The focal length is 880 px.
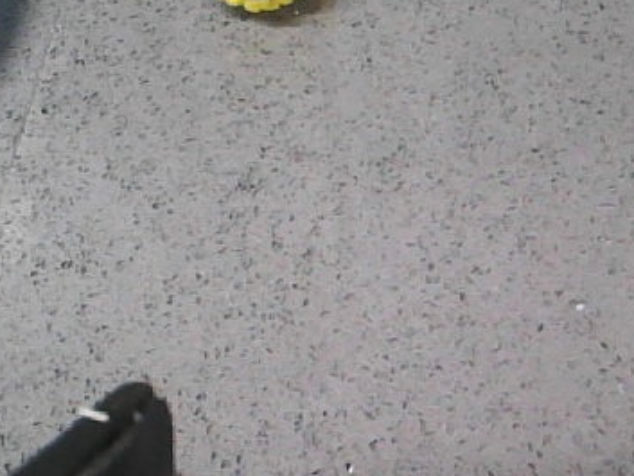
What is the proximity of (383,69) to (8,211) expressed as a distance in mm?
143

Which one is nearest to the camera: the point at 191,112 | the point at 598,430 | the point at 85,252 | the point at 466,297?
the point at 598,430

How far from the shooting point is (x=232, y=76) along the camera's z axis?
1.110ft

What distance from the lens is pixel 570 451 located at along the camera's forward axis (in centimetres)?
26.1

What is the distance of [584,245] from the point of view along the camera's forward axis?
29.2 centimetres

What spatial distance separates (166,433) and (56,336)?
0.189m

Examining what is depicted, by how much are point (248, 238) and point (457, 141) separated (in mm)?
82

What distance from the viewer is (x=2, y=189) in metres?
0.323

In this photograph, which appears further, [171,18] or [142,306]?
[171,18]

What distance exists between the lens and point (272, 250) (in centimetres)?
30.2

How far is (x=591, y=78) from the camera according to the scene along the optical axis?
0.324 meters

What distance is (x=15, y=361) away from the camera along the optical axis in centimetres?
29.1

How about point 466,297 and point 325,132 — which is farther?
point 325,132

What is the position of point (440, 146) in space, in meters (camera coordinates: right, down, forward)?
(0.045, -0.033, 0.315)

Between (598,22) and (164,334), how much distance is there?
0.201 meters

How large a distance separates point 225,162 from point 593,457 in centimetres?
15.9

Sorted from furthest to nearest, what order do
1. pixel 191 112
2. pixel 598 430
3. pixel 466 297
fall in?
pixel 191 112
pixel 466 297
pixel 598 430

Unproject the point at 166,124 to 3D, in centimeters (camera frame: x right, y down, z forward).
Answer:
(-5.5, -4.2, 33.0)

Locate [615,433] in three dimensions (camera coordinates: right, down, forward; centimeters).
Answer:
(8.9, 5.9, 26.2)

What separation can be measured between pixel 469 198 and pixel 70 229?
137 millimetres

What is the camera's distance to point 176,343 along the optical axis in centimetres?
28.9

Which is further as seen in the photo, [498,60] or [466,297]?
[498,60]

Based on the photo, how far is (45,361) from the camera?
0.952 ft
